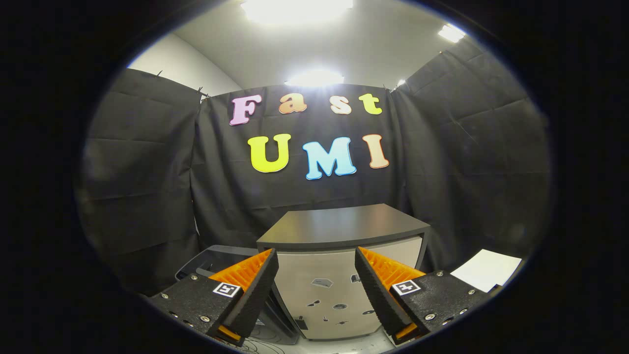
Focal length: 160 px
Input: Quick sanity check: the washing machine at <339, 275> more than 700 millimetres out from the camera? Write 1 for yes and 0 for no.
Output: 0
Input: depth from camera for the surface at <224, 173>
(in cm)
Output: 103.6 centimetres
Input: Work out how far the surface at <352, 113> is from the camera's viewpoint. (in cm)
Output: 116.7 centimetres
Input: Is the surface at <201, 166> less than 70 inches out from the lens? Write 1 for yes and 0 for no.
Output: 1
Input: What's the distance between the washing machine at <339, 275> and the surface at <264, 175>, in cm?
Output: 96.6 centimetres
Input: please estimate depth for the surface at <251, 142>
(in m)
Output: 1.106 metres
